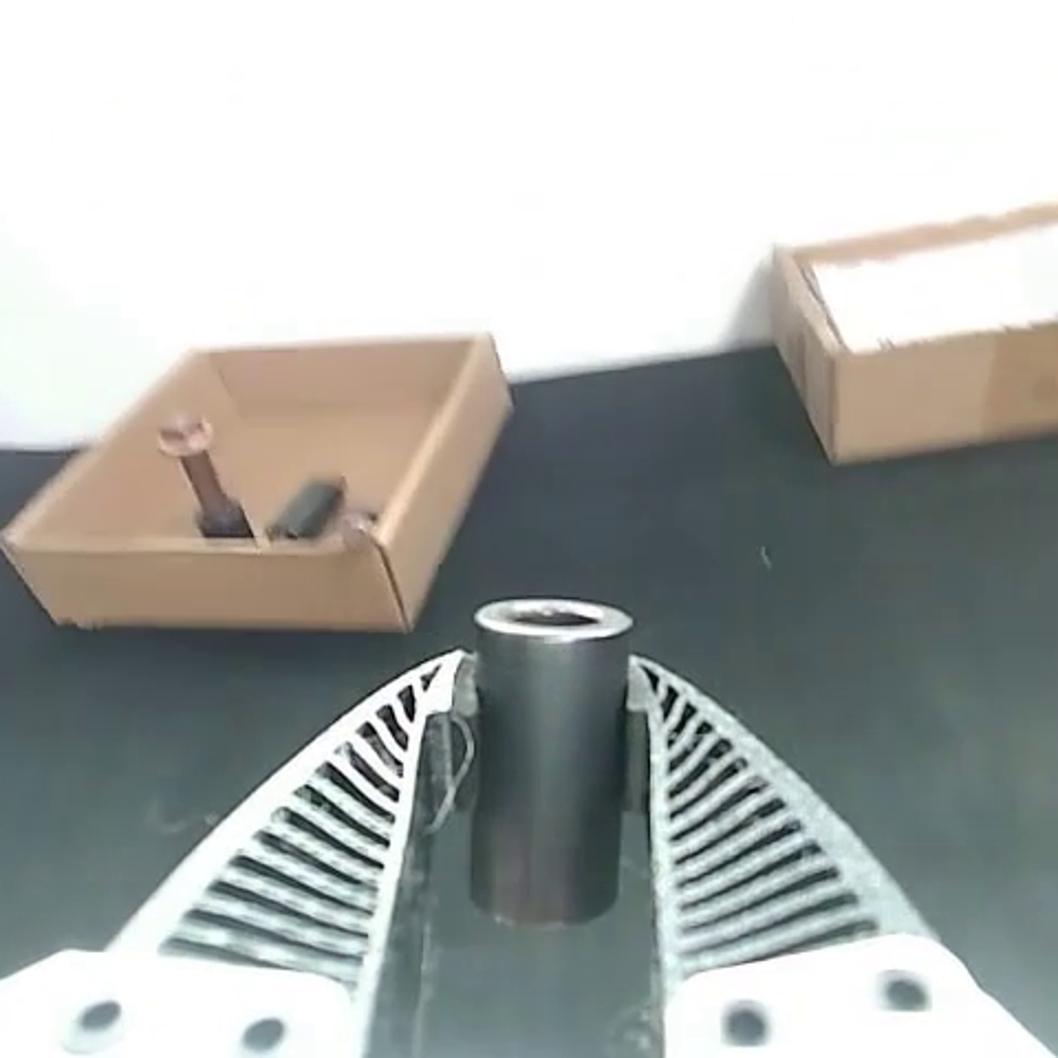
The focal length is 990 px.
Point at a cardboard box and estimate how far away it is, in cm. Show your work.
Location: (206, 587)
Edge pixels: (49, 483), (477, 483)
Size in pixels = 477 - 49 = 428 px
Real size ≈ 16.8 cm
Distance = focal length * real size / size in pixels = 990 * 16.8 / 428 = 38.9 cm
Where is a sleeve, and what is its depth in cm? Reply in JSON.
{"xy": [549, 752], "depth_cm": 12.2}
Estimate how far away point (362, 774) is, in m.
0.109
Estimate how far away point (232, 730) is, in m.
0.329
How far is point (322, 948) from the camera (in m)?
0.085
